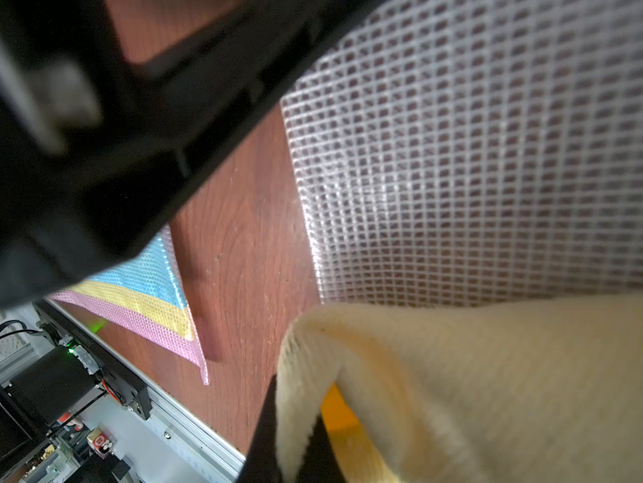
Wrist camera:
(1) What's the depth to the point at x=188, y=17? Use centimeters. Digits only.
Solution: 8.0
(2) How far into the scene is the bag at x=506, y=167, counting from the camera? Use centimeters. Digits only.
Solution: 6.7
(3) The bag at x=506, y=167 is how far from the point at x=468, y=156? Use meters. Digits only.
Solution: 0.008
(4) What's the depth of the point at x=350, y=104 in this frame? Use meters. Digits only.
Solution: 0.073
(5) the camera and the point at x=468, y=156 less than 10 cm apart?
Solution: Yes
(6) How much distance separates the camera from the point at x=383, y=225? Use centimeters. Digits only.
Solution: 8.6
